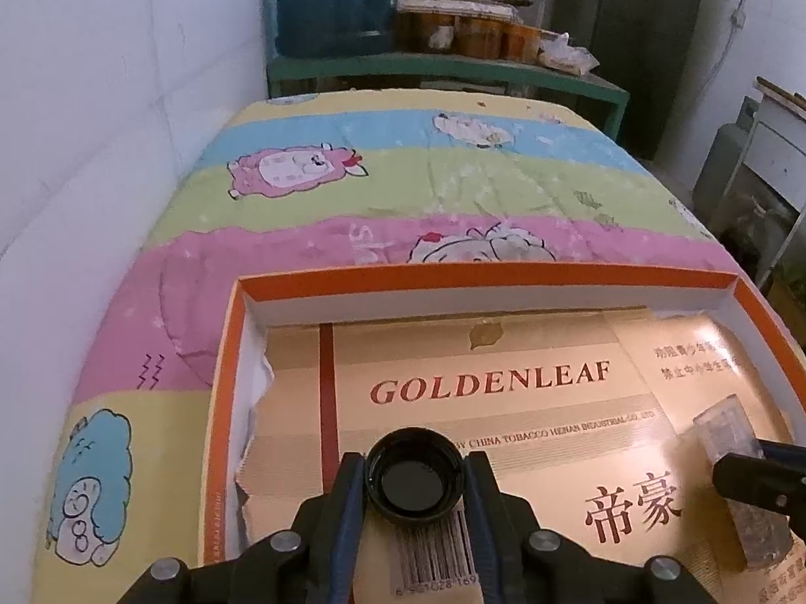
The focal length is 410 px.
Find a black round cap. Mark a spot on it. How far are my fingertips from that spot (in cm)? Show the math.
Where the fingertips would meet: at (415, 464), depth ≈ 13.1 cm
Black round cap: at (415, 477), depth ≈ 12.5 cm
Ahead = object depth - fingertip depth = 12.5 - 13.1 = -0.6 cm
Right of the fingertips ≈ 0.0 cm
Down from the fingertips ≈ 0.3 cm
Total distance = √(ahead² + right² + down²) = √((-0.6)² + 0.0² + 0.3²) = 0.7 cm
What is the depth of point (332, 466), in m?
0.142
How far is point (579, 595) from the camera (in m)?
0.061
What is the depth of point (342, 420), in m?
0.156
